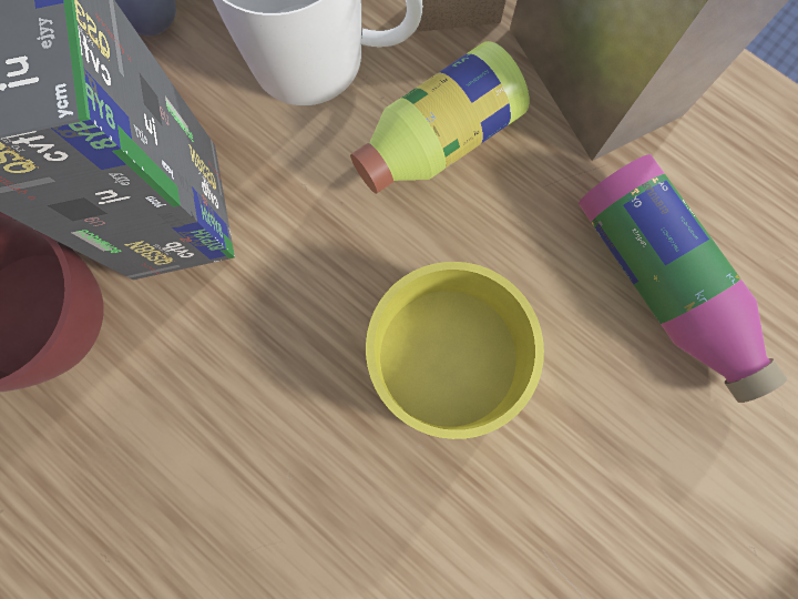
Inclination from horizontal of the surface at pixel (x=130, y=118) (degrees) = 90
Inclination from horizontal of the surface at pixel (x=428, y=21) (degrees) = 90
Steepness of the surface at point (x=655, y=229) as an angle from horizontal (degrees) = 21
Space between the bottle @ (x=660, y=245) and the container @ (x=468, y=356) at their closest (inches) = 2.9
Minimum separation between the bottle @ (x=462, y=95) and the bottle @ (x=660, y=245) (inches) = 2.7
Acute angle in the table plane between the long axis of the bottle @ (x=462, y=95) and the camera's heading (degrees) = 57
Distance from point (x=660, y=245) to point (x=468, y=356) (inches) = 5.2
